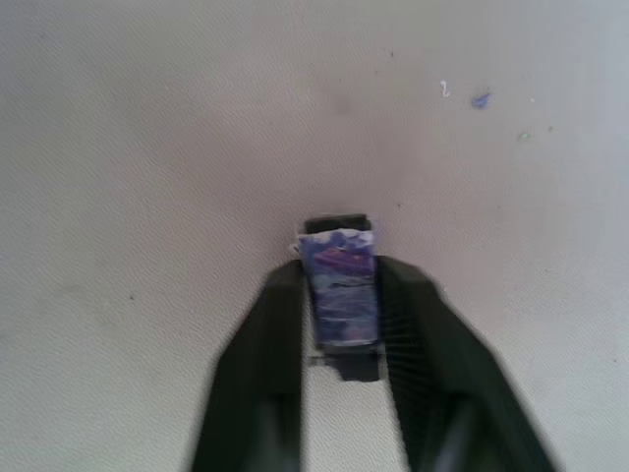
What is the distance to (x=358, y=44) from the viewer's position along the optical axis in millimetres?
103

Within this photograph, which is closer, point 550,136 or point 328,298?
point 328,298

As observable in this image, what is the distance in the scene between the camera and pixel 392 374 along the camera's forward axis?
8.2 centimetres

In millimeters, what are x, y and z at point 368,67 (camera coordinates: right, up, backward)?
(16, 45, -104)

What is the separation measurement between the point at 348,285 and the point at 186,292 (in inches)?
1.62

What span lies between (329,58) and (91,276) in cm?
8.4

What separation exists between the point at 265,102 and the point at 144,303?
6.0cm

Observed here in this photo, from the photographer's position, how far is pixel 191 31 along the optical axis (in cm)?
9.7

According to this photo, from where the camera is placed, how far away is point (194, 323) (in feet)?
0.322

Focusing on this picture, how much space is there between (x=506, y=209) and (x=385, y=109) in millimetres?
45

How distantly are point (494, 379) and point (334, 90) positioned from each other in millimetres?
77

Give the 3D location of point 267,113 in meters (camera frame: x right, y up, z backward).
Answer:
(-0.010, 0.032, -0.100)

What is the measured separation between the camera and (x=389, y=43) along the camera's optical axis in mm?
105

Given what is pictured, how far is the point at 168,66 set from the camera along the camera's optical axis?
0.097 metres

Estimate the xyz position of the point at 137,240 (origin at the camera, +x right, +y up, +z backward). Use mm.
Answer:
(-43, -1, -98)

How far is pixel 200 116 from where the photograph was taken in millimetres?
98

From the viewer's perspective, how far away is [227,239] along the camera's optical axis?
3.94 inches

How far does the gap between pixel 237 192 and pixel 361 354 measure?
5.1 centimetres

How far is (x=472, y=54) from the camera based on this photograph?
0.356 ft
